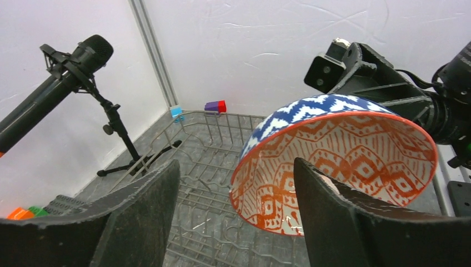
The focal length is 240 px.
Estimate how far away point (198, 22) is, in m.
0.63
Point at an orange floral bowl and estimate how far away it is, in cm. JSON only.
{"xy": [370, 148], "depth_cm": 16.3}
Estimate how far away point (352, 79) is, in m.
0.20
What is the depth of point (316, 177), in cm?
10.8
